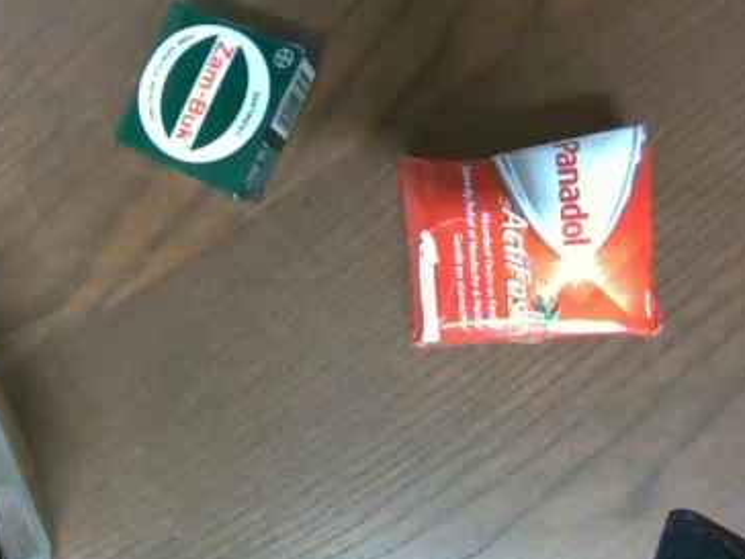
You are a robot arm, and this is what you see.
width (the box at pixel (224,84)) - 6.3 cm.
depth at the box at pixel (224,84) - 26.1 cm.
